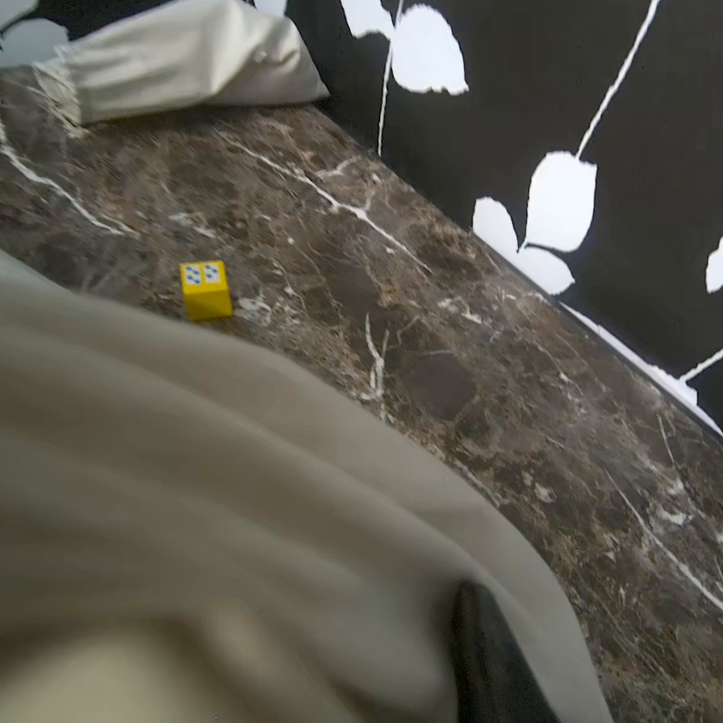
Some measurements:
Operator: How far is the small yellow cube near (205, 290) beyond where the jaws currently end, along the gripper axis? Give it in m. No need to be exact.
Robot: 0.22 meters.
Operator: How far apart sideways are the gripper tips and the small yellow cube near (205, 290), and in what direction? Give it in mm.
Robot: Left by 148 millimeters.
